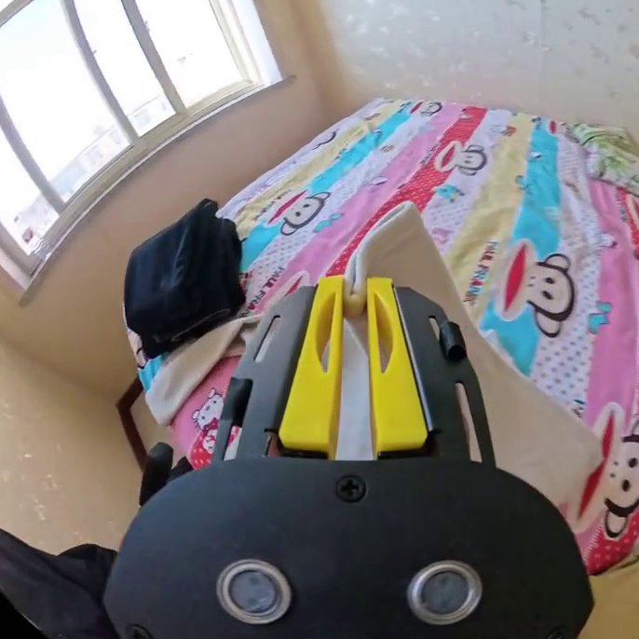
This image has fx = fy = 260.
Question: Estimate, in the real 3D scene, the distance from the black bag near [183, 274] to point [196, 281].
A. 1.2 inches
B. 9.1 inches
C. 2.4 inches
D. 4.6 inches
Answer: A

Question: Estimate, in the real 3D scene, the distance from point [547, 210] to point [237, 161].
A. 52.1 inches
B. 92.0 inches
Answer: A

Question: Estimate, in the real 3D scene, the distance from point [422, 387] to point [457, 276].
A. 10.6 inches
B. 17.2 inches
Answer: B

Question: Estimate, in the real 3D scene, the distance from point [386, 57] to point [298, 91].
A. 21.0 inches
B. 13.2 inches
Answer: A

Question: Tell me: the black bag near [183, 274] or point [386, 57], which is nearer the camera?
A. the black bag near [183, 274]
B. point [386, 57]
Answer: A

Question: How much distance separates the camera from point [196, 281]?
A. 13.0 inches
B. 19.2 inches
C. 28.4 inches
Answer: B

